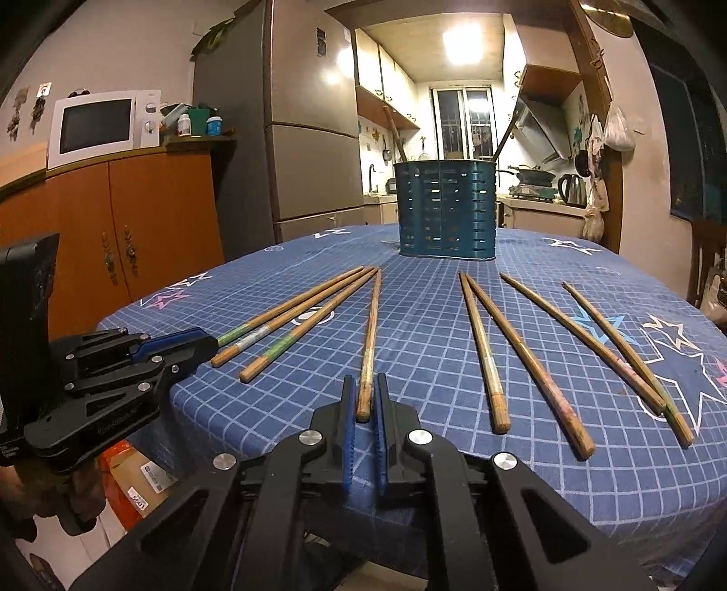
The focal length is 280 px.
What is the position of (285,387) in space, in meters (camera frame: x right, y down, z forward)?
(-0.041, 0.041, 0.141)

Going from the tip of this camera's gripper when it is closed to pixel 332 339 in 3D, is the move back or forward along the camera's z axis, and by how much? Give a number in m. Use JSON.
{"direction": "forward", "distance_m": 0.060}

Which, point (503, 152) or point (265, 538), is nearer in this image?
point (265, 538)

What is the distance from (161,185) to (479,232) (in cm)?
91.7

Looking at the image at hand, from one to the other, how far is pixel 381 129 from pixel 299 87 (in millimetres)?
2424

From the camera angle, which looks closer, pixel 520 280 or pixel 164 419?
pixel 164 419

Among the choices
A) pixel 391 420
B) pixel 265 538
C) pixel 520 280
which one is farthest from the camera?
pixel 520 280

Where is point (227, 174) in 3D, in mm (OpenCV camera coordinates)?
(-533, -540, 929)

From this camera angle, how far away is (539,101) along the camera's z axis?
52.84 inches

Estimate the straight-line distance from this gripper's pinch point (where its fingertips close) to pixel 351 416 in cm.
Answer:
3.2

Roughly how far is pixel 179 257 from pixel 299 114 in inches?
25.94

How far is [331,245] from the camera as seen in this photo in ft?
1.750

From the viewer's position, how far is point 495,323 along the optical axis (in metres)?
0.188

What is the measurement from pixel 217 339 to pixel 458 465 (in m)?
0.184

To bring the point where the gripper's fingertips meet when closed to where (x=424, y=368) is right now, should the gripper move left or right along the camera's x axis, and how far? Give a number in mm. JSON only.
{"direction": "right", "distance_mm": 33}

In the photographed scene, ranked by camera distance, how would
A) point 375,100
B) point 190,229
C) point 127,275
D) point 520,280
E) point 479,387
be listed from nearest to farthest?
point 479,387 → point 520,280 → point 127,275 → point 190,229 → point 375,100

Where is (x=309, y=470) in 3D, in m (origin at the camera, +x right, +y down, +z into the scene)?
(-0.015, 0.047, 0.071)

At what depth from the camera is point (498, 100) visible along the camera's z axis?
238.3cm

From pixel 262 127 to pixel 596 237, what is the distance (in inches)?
60.61

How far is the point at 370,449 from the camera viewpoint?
0.100 metres

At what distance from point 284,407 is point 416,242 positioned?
0.326 m

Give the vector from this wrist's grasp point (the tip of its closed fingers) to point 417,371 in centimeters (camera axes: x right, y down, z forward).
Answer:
(2.9, -0.3, 1.7)

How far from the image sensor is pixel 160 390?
0.378 ft

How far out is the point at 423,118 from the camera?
2.836 meters

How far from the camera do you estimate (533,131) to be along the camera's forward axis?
1703 mm

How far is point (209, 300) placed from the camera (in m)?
0.295

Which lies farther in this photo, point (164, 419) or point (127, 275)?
point (127, 275)
